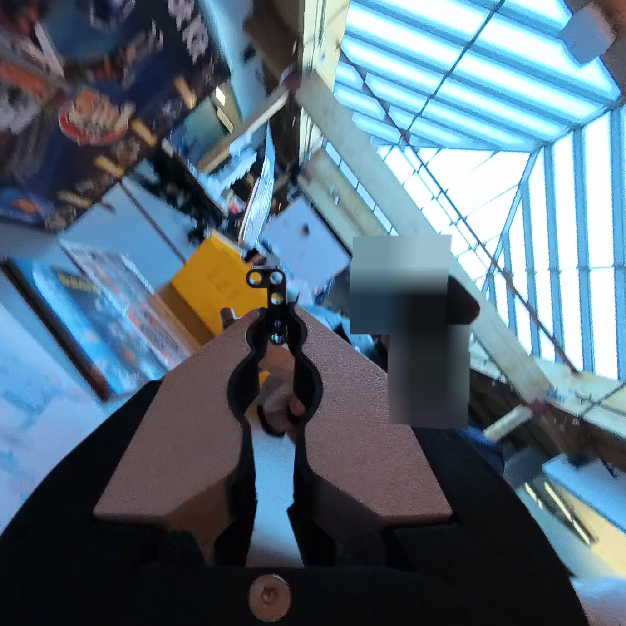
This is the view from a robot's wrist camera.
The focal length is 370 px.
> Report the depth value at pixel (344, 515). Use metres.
0.065
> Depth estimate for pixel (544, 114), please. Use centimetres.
519.1
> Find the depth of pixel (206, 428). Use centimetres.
7.7
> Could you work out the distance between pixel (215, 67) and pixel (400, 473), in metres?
0.353
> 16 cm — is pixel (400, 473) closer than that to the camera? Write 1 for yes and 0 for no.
1
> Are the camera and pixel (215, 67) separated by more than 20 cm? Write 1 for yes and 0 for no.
1
